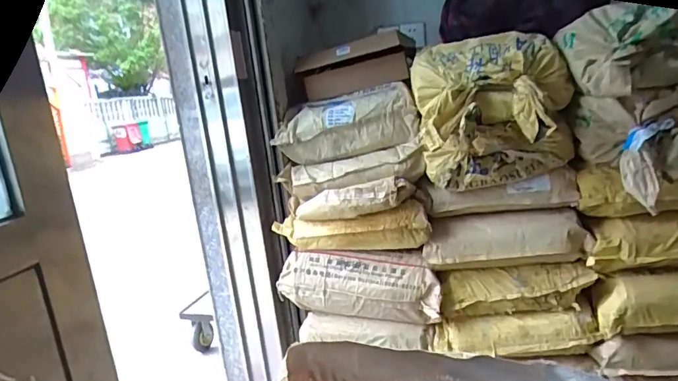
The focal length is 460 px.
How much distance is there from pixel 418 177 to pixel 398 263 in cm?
24.4

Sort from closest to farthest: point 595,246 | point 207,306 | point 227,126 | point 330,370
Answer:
point 330,370, point 595,246, point 227,126, point 207,306

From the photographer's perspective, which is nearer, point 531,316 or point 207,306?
point 531,316

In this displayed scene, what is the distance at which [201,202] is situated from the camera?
1.41 meters

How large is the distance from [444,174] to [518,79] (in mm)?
288

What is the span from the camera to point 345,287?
1.29 m

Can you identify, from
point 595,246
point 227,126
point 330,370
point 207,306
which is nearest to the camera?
point 330,370

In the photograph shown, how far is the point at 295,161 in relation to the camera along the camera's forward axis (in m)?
1.31

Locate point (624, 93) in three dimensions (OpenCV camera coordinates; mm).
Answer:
(610, -207, 992)

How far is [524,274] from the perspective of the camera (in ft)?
4.00

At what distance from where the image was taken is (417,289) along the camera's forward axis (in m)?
1.25

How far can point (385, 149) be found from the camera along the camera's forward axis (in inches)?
49.39

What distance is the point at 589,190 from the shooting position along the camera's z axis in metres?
1.11

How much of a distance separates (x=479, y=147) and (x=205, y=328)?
1393mm

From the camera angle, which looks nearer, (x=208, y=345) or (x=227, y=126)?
(x=227, y=126)

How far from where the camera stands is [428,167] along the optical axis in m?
1.20

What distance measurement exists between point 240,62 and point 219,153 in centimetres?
27.2

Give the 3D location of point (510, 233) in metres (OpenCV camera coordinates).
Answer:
(0.425, 0.105, 1.147)

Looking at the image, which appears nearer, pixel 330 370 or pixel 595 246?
pixel 330 370

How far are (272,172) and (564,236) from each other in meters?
0.78

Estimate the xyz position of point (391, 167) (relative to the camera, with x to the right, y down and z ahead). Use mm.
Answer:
(139, -62, 1229)

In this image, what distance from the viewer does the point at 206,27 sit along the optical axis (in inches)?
48.37

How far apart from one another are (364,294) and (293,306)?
253mm
